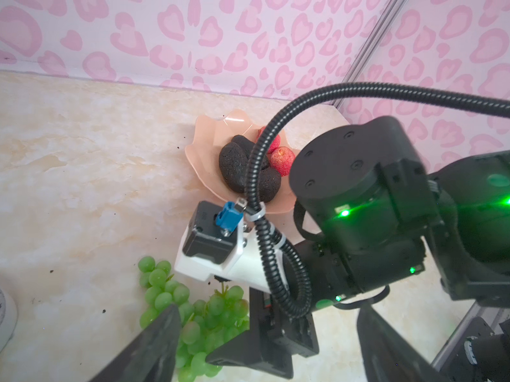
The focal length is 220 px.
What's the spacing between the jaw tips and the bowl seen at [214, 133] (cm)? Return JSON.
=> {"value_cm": 39.2}
